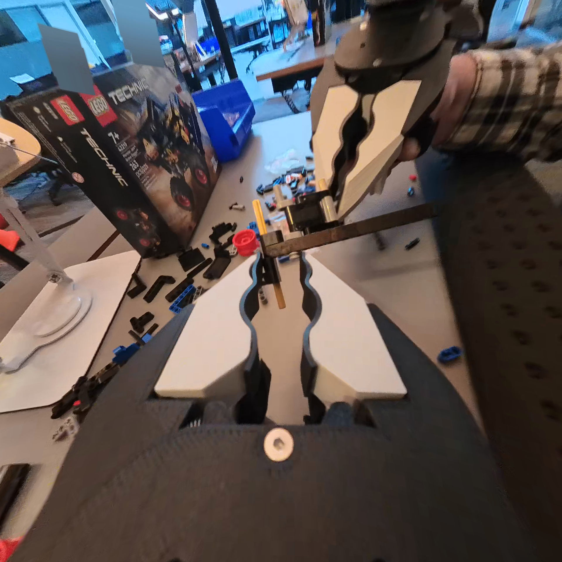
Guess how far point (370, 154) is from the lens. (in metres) Estimated at 0.152 m.
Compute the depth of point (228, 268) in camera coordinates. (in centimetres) It's about 30.1 cm away.
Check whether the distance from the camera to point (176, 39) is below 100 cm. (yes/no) No.
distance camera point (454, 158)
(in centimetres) It's 29.8 cm away.
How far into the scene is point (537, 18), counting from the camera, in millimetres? I'd estimate 2681 mm.
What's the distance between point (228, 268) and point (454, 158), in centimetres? About 31.9 cm, straight-line.
